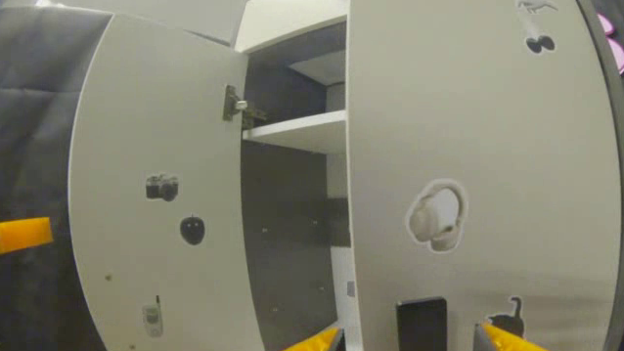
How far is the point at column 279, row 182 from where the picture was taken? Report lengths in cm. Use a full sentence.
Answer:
The range from the camera to the point at column 279, row 182 is 58.2 centimetres.
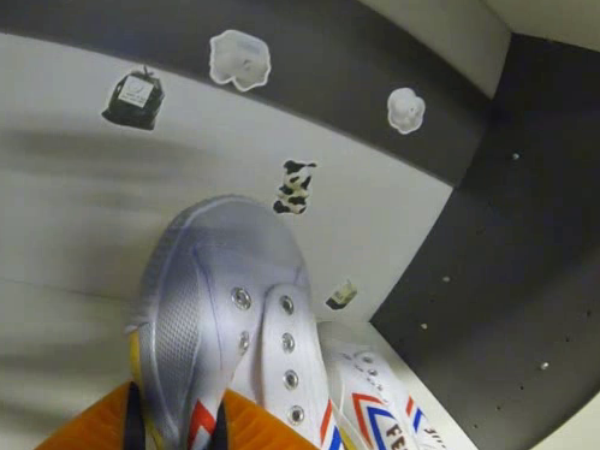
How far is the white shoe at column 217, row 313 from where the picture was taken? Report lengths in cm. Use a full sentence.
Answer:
The range from the camera to the white shoe at column 217, row 313 is 13.1 centimetres.
